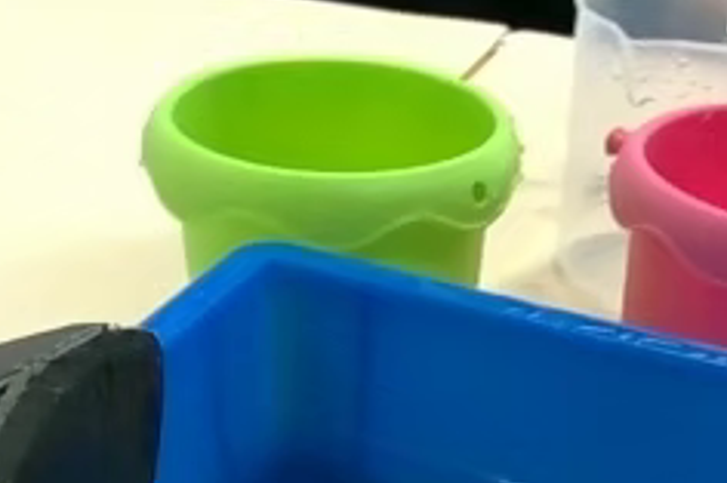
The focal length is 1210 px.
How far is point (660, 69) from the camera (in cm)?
43.5
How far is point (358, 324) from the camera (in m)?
0.31
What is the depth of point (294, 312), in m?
0.32
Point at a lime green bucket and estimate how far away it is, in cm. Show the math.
Position in the image: (371, 186)
Endpoints: (142, 160), (514, 176)
Span in the image = sqrt((514 - 142)^2 + (176 - 160)^2) = 372 px
Physical span ≈ 11.0 cm
Depth = focal length * physical span / span in the image = 1210 * 11.0 / 372 = 35.8 cm
